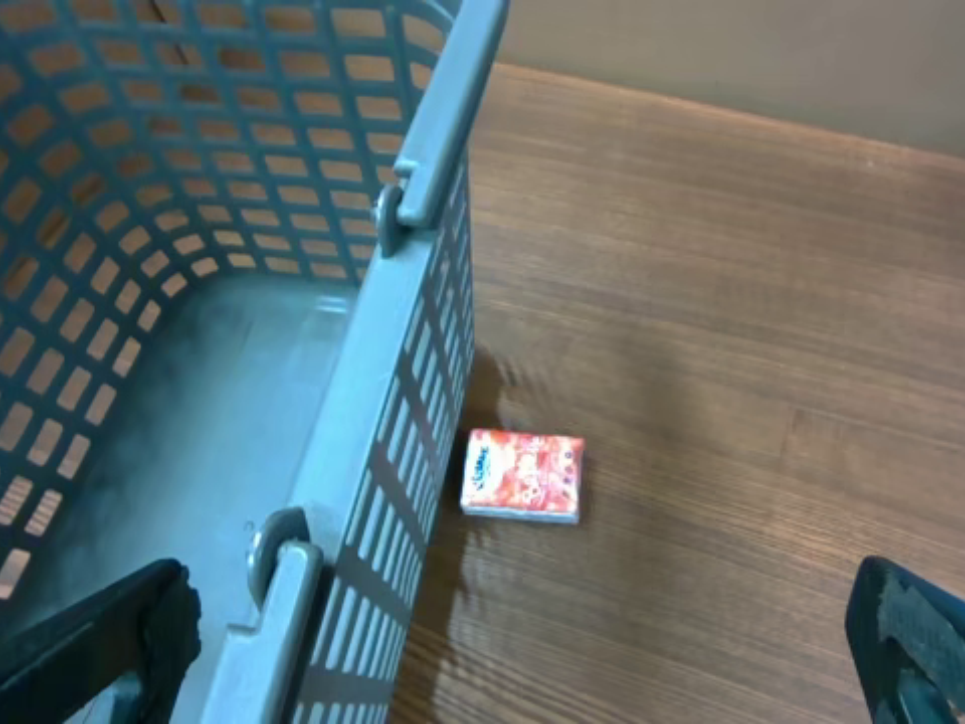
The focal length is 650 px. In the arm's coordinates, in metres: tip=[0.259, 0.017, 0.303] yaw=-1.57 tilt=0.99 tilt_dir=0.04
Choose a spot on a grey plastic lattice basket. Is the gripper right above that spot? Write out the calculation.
Grey plastic lattice basket: at (145, 149)
Going straight down, the gripper lands at: (550, 704)
Offset right in the picture: about -0.240 m
Offset up in the picture: about 0.289 m
Picture right, in the arm's axes = (cos(yaw), sin(yaw)) = (cos(-1.57), sin(-1.57)) = (0.001, -1.000)
Picture up, in the arm's axes = (-sin(yaw), cos(yaw)) = (1.000, 0.001)
Move = offset right * picture right + offset up * picture up = -0.240 * (0.001, -1.000) + 0.289 * (1.000, 0.001) = (0.289, 0.240) m
Goal = tip + move = (0.259, 0.017) + (0.289, 0.240) = (0.548, 0.257) m
Length of the move = sqrt(0.289^2 + 0.240^2) = 0.376 m
Lined up (within 0.02 m)? 0.376 >= 0.02, so no
